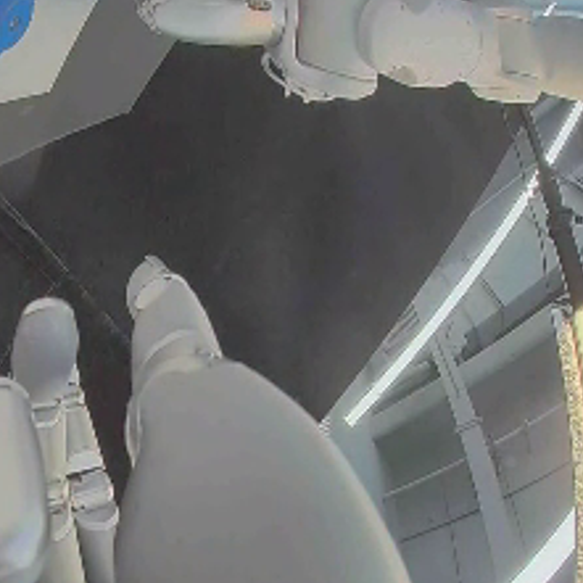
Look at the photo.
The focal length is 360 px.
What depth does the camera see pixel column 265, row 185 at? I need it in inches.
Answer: 41.8 inches
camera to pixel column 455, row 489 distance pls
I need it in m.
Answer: 2.653 meters
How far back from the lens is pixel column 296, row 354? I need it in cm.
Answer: 127.3 centimeters
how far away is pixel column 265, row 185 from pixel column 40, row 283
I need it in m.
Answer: 0.657 meters
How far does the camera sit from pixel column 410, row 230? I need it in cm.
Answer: 134.1 centimeters
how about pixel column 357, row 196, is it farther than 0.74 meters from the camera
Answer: yes
